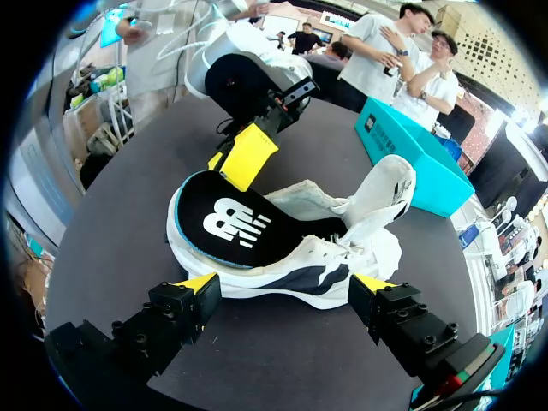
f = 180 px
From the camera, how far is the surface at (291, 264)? 12.7 centimeters
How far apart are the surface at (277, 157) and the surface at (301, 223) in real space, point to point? 22.4 centimeters
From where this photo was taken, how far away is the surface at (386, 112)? 38.1 centimeters
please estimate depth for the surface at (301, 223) 17.2 centimeters
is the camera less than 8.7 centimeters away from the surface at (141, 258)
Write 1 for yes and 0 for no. 0
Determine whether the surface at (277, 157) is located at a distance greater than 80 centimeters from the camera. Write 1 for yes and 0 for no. 0
